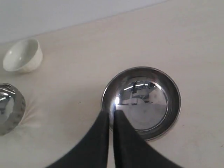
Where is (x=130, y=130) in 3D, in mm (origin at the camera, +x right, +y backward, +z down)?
(10, -89, 27)

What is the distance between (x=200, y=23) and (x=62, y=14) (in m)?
0.416

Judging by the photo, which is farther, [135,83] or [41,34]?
[41,34]

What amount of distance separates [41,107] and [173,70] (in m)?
0.351

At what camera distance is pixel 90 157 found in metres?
0.065

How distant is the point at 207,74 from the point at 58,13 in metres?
0.470

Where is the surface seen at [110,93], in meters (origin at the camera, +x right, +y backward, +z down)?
(-0.002, -0.350, 0.034)

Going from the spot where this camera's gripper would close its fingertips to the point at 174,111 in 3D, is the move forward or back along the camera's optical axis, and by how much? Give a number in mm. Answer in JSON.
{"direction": "forward", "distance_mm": 174}

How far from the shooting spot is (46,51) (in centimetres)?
60.8

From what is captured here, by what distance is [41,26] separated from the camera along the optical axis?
61.4cm

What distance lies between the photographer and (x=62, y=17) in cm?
58.1

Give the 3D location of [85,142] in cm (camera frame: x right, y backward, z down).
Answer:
(-1.2, -7.8, 2.9)

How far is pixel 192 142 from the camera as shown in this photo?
0.308 m

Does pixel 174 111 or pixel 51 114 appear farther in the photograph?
pixel 51 114

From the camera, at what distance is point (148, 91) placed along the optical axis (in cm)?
34.1

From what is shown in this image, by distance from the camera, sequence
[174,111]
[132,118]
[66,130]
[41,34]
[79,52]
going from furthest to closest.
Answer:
[41,34]
[79,52]
[66,130]
[132,118]
[174,111]

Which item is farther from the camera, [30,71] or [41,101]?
[30,71]

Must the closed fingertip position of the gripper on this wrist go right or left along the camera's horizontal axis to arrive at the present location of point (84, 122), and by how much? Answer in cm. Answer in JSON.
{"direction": "left", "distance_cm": 6.1}

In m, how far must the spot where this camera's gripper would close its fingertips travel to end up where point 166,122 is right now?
0.200

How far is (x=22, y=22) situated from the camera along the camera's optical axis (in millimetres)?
603

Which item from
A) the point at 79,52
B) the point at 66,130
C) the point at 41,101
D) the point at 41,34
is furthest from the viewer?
the point at 41,34

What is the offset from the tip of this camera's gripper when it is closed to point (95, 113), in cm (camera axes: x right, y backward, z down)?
(-3.7, -28.3, 5.3)

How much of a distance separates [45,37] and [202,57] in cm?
53.9

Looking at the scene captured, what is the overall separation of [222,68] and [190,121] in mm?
135

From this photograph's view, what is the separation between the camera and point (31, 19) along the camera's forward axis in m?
0.592

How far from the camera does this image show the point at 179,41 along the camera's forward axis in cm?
44.0

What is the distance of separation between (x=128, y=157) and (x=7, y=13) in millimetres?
664
